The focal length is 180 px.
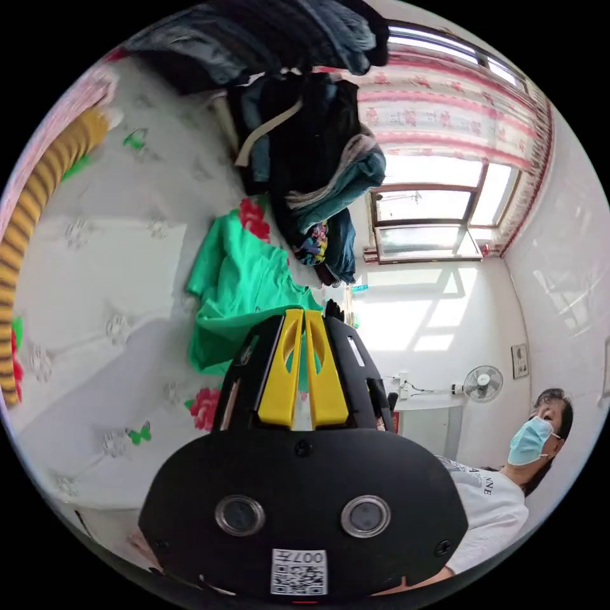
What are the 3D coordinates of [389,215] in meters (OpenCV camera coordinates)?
(1.178, -1.366, 2.199)

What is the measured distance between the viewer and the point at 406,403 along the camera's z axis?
1.849m

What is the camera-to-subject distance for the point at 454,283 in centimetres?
205.9

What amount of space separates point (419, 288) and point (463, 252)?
1.003 meters

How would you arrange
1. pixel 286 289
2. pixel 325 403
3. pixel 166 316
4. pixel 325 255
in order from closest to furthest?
pixel 325 403 → pixel 166 316 → pixel 286 289 → pixel 325 255

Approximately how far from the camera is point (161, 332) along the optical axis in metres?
0.200

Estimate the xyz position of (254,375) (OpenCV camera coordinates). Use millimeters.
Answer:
(-23, 29, 75)

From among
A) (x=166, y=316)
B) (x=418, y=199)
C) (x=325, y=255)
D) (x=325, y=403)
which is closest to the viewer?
(x=325, y=403)

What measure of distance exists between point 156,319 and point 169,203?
0.180 meters

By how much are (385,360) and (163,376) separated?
236.1 centimetres

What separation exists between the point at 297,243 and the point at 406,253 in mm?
2449

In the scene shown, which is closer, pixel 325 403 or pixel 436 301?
pixel 325 403

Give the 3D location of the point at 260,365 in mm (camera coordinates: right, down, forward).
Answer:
(-22, 25, 79)

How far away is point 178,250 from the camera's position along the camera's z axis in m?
0.229

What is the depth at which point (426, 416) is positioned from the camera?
1.801 meters

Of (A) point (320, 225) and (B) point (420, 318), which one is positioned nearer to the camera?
(A) point (320, 225)

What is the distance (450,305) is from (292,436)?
2788 millimetres

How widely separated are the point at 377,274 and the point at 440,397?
191.8 centimetres

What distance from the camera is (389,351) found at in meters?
2.158

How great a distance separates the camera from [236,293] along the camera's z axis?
305 mm

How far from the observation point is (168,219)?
0.663 ft

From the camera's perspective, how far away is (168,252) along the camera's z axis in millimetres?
211
